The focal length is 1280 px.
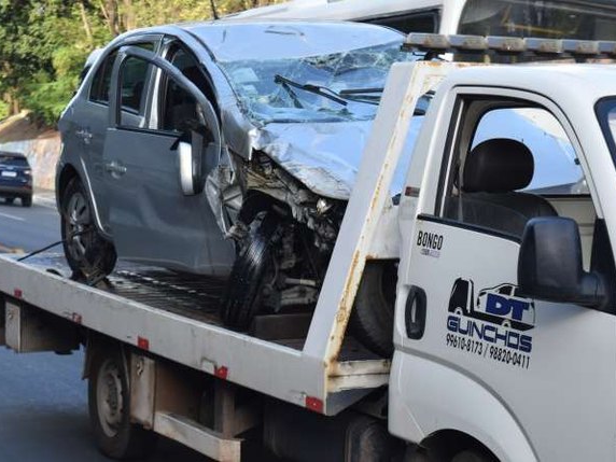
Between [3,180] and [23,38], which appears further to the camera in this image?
[23,38]

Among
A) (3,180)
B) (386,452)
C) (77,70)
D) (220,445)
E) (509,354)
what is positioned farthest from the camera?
(77,70)

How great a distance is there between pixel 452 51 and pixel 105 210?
3419mm

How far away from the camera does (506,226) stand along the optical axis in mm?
4752

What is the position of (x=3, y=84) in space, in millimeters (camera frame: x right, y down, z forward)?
(-14049, -6764, 59009)

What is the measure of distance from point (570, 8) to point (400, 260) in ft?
20.2

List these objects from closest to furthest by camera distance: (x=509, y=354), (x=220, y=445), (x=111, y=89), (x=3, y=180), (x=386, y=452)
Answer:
1. (x=509, y=354)
2. (x=386, y=452)
3. (x=220, y=445)
4. (x=111, y=89)
5. (x=3, y=180)

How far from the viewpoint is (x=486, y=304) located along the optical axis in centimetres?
443

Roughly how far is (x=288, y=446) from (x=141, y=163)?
7.17 ft

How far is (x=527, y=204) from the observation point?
4.98 metres

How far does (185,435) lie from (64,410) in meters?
2.86

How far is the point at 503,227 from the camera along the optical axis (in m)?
4.76

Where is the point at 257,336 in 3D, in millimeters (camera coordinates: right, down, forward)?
(-234, 493, 5983)

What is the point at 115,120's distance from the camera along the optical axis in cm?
801

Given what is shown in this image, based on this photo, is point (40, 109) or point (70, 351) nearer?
point (70, 351)

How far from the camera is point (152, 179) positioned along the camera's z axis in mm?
7231

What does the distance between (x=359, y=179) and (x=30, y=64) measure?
166 ft

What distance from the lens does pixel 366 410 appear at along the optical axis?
17.0ft

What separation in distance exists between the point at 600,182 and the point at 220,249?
3056 millimetres

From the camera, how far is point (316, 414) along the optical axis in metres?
5.60

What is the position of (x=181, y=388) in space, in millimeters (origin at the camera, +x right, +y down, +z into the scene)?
(-670, 833, 6776)

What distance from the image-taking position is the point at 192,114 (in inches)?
287

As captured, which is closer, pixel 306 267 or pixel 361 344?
pixel 361 344
